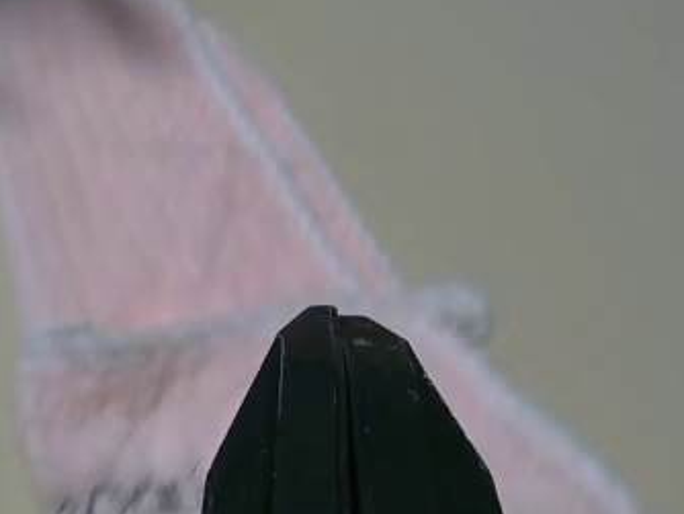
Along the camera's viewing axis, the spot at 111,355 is 22.6 cm out.
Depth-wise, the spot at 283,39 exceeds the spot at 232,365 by 18.6 cm.
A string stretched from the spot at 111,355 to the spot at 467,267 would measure 14.1 cm.
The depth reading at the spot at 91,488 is 20.2 cm.
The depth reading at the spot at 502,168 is 35.9 cm.
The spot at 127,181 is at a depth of 30.4 cm.
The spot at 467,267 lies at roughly 30.8 cm from the camera.
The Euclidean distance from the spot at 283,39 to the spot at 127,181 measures 15.1 cm.
